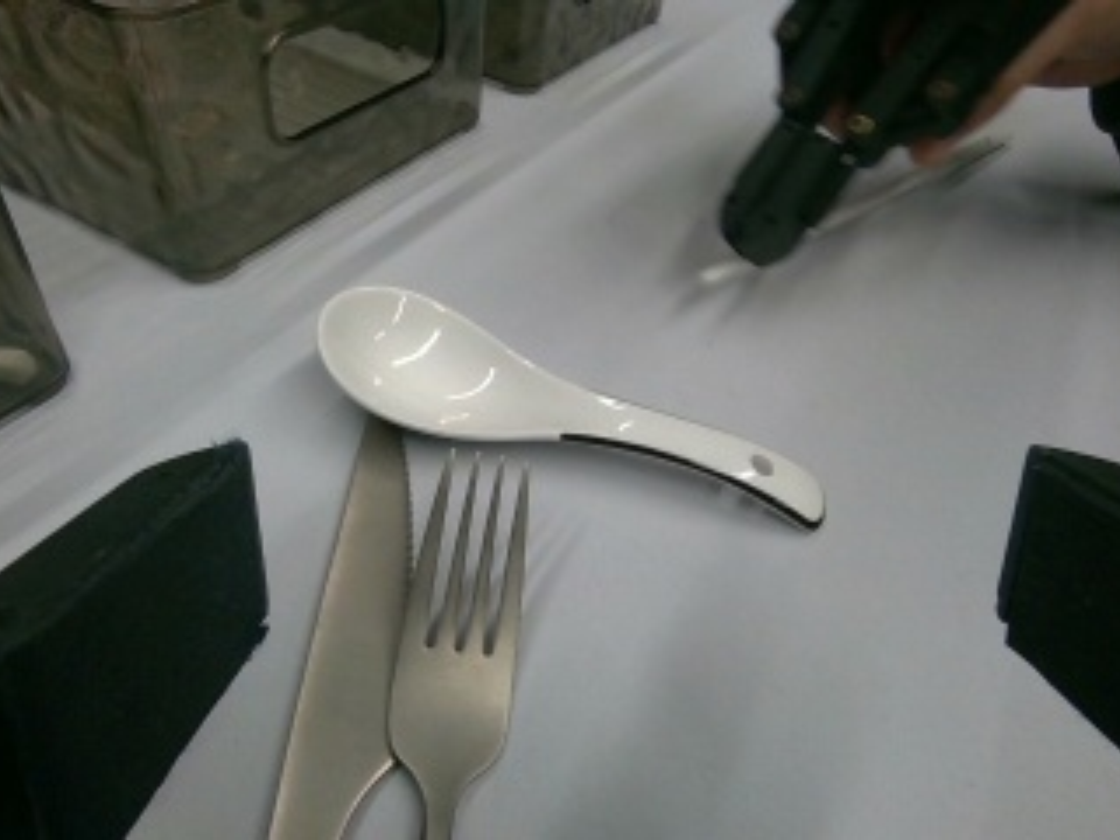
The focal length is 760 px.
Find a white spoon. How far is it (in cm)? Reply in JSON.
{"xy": [421, 365], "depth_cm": 20.1}
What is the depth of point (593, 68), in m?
0.372
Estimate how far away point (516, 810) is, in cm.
13.9
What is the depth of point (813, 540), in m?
0.190
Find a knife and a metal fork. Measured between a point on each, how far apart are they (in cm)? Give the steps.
Knife: pixel (337, 761), depth ≈ 13.9 cm
Metal fork: pixel (456, 642), depth ≈ 15.9 cm
Gap in the image plane ≈ 2.5 cm
Depth gap = 15.9 - 13.9 = 2.0 cm
Straight-line distance = √(gap in the image plane² + depth gap²) = √(2.5² + 2.0²) = 3.2 cm
